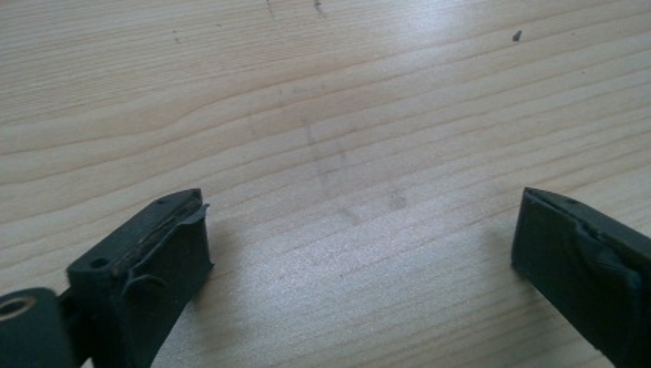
- Determine whether pixel column 459, row 123 is located at a distance greater than 23 cm from the camera. (yes/no)
= No
- Determine whether pixel column 146, row 239 is located at a distance greater than 4.3 cm from the camera. (yes/no)
= Yes
- Determine whether pixel column 415, row 77 is located at a distance greater than 30 cm from the camera. (yes/no)
= No
- Determine whether pixel column 512, row 313 is located at a distance greater than 5 cm from the camera. (yes/no)
= Yes
